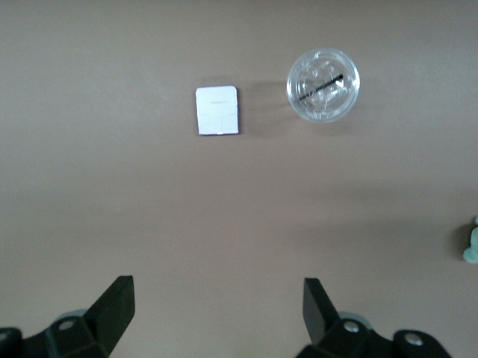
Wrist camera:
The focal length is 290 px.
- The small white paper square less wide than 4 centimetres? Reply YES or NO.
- NO.
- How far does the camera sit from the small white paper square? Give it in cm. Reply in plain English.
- It's about 52 centimetres away.
